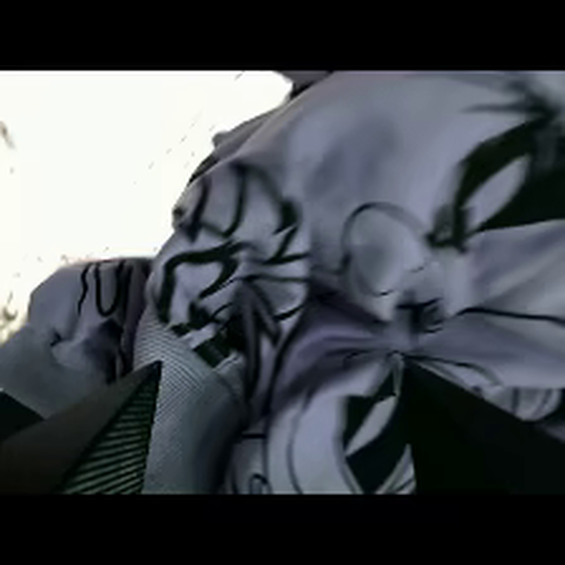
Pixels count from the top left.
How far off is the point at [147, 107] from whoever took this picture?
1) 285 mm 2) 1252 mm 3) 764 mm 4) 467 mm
1
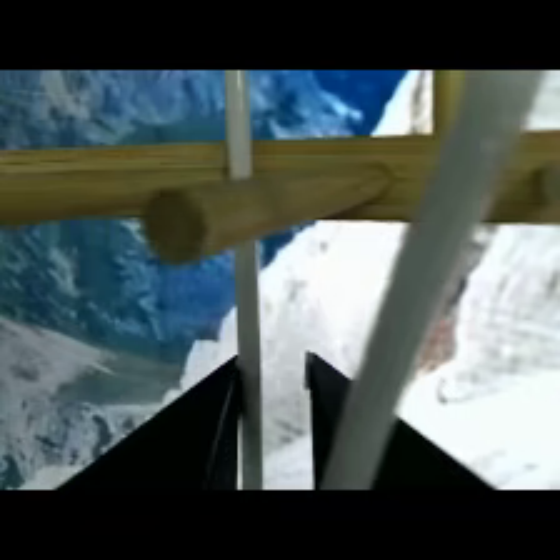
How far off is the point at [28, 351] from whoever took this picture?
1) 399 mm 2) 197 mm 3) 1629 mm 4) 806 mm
2
